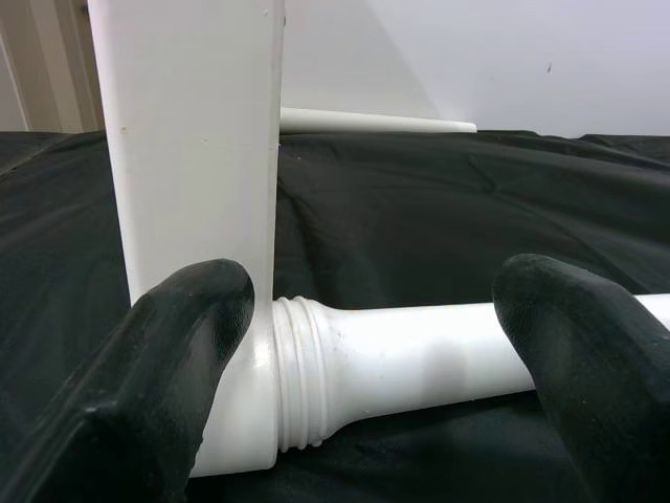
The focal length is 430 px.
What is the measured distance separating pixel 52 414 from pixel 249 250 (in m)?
0.065

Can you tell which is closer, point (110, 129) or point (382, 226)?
point (110, 129)

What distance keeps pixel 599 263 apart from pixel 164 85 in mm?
286

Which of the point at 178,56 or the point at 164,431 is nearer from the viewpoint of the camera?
the point at 164,431

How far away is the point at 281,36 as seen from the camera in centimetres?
10.1

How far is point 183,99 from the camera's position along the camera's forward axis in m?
0.097

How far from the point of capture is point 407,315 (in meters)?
0.153

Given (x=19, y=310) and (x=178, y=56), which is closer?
(x=178, y=56)

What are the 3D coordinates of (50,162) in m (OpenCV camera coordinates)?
(-0.269, -0.085, 0.396)

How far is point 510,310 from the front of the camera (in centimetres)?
9.6

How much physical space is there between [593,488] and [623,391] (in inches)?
0.78

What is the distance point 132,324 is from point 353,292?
0.498ft

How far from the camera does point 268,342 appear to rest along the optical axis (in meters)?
0.125

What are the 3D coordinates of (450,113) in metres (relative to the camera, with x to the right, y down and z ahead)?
(0.186, -0.227, 0.687)

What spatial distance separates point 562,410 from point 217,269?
7.3cm

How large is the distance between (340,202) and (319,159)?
14.3 centimetres

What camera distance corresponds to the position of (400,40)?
2.033ft

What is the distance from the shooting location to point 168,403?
61mm

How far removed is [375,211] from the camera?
323mm

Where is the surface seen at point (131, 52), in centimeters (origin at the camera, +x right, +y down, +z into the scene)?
(-4.4, -4.3, 9.0)

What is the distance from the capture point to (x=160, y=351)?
6.2cm

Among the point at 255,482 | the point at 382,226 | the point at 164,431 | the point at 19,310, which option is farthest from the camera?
the point at 382,226

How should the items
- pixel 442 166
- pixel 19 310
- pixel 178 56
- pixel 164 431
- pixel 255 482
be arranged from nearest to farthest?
pixel 164 431
pixel 178 56
pixel 255 482
pixel 19 310
pixel 442 166
